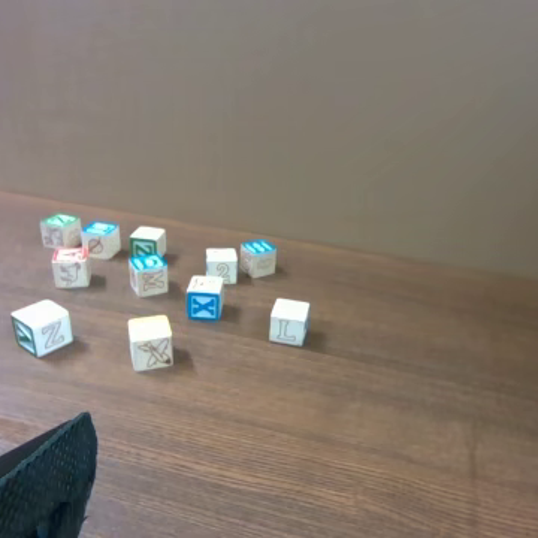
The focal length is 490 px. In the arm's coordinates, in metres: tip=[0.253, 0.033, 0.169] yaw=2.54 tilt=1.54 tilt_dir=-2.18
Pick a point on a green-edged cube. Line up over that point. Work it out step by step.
Green-edged cube: at (44, 329)
Spot straight below the gripper: below the image
Error right in the image ~ -0.202 m
Error up in the image ~ 0.240 m
Image right, in the arm's axes = (cos(yaw), sin(yaw)) = (cos(2.54), sin(2.54)) = (-0.824, 0.566)
Image up, in the arm's axes = (-sin(yaw), cos(yaw)) = (-0.566, -0.824)
Move = error right * image right + error up * image up = -0.202 * (-0.824, 0.566) + 0.240 * (-0.566, -0.824) = (0.031, -0.312) m
Goal = tip + move = (0.253, 0.033) + (0.031, -0.312) = (0.284, -0.279) m
Length of the move = sqrt(0.031**2 + (-0.312)**2) = 0.314 m
Already lined up (within 0.02 m)? 0.314 >= 0.02, so no
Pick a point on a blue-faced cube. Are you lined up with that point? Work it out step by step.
Blue-faced cube: at (203, 301)
Spot straight below the gripper: below the image
Error right in the image ~ -0.097 m
Error up in the image ~ 0.314 m
Image right, in the arm's axes = (cos(yaw), sin(yaw)) = (cos(2.54), sin(2.54)) = (-0.824, 0.566)
Image up, in the arm's axes = (-sin(yaw), cos(yaw)) = (-0.566, -0.824)
Move = error right * image right + error up * image up = -0.097 * (-0.824, 0.566) + 0.314 * (-0.566, -0.824) = (-0.098, -0.314) m
Goal = tip + move = (0.253, 0.033) + (-0.098, -0.314) = (0.155, -0.281) m
Length of the move = sqrt((-0.098)**2 + (-0.314)**2) = 0.329 m
Lined up (within 0.02 m)? 0.329 >= 0.02, so no
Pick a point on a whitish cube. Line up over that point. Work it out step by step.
Whitish cube: at (292, 320)
Spot straight below the gripper: below the image
Error right in the image ~ -0.014 m
Error up in the image ~ 0.286 m
Image right, in the arm's axes = (cos(yaw), sin(yaw)) = (cos(2.54), sin(2.54)) = (-0.824, 0.566)
Image up, in the arm's axes = (-sin(yaw), cos(yaw)) = (-0.566, -0.824)
Move = error right * image right + error up * image up = -0.014 * (-0.824, 0.566) + 0.286 * (-0.566, -0.824) = (-0.150, -0.244) m
Goal = tip + move = (0.253, 0.033) + (-0.150, -0.244) = (0.103, -0.211) m
Length of the move = sqrt((-0.150)**2 + (-0.244)**2) = 0.286 m
Already lined up (within 0.02 m)? 0.286 >= 0.02, so no
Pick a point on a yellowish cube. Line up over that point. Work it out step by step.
Yellowish cube: at (151, 342)
Spot straight below the gripper: below the image
Error right in the image ~ -0.118 m
Error up in the image ~ 0.236 m
Image right, in the arm's axes = (cos(yaw), sin(yaw)) = (cos(2.54), sin(2.54)) = (-0.824, 0.566)
Image up, in the arm's axes = (-sin(yaw), cos(yaw)) = (-0.566, -0.824)
Move = error right * image right + error up * image up = -0.118 * (-0.824, 0.566) + 0.236 * (-0.566, -0.824) = (-0.036, -0.261) m
Goal = tip + move = (0.253, 0.033) + (-0.036, -0.261) = (0.217, -0.228) m
Length of the move = sqrt((-0.036)**2 + (-0.261)**2) = 0.263 m
Already lined up (within 0.02 m)? 0.263 >= 0.02, so no
